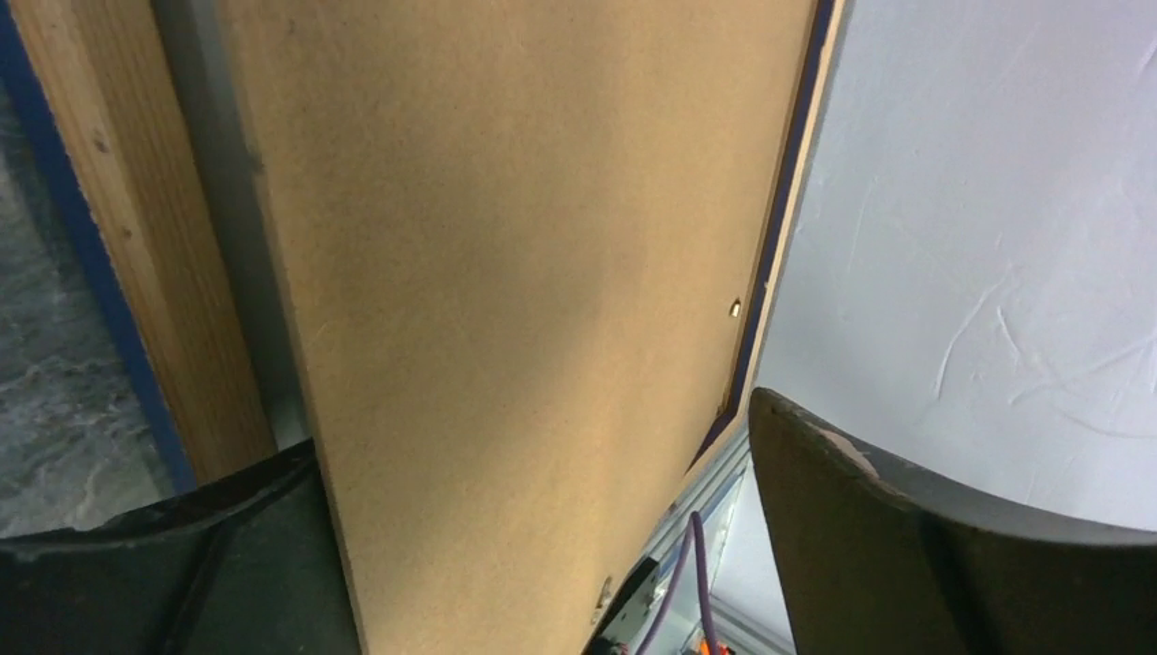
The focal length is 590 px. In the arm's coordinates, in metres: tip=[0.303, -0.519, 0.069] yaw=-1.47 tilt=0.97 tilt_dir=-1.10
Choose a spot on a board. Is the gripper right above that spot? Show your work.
Board: pixel (516, 150)
Spot straight below the gripper: (516, 372)
Offset right in the picture ≈ 0.006 m
Offset up in the picture ≈ 0.059 m
Picture right, in the arm's axes = (cos(yaw), sin(yaw)) = (cos(-1.47), sin(-1.47)) = (0.101, -0.995)
Picture up, in the arm's axes = (-sin(yaw), cos(yaw)) = (0.995, 0.101)
Move = offset right · picture right + offset up · picture up = 0.006 · (0.101, -0.995) + 0.059 · (0.995, 0.101) = (0.059, 0.000) m
Target = tip + move = (0.303, -0.519) + (0.059, 0.000) = (0.362, -0.519) m
Distance to move = √(0.059² + 0.000²) = 0.059 m
Lined up (within 0.02 m)? 0.059 ≥ 0.02, so no
